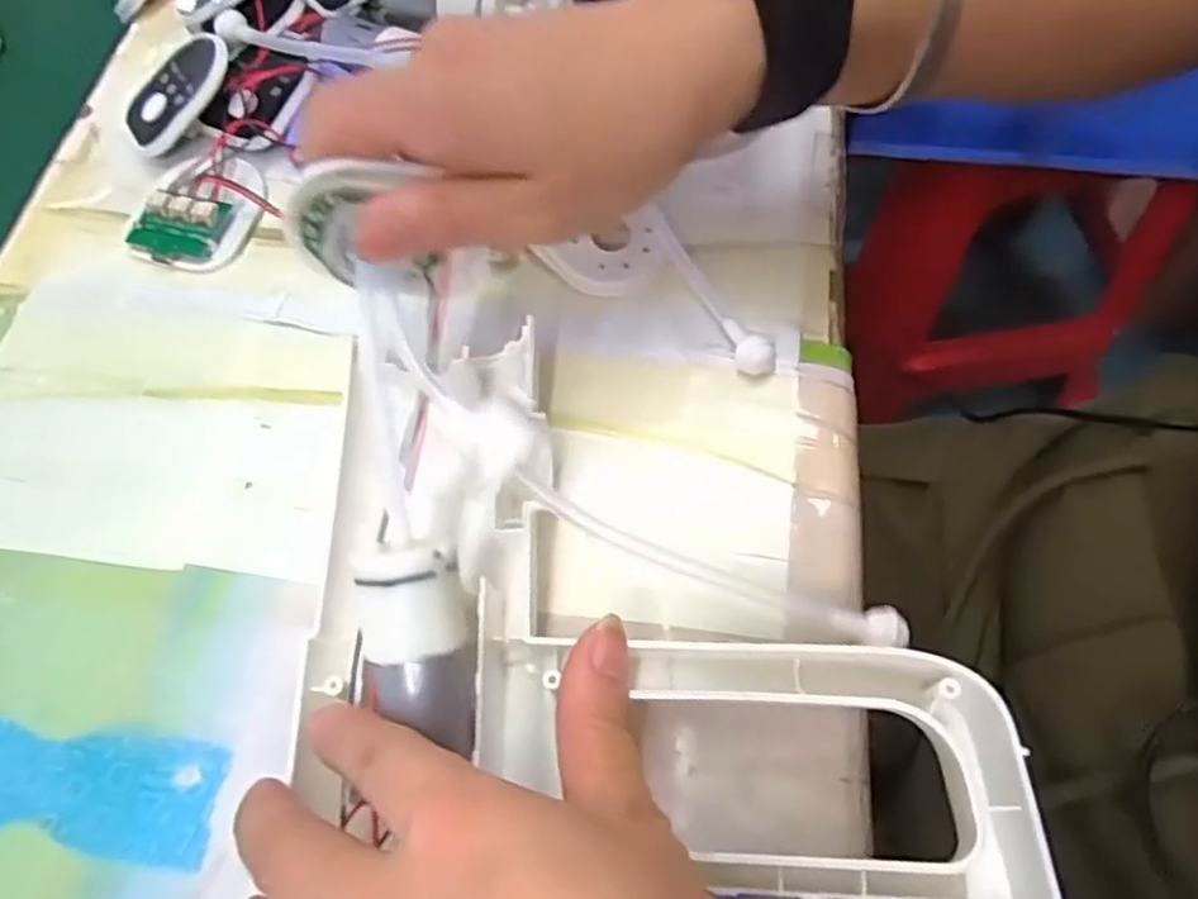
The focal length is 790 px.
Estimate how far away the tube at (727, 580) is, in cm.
22.3
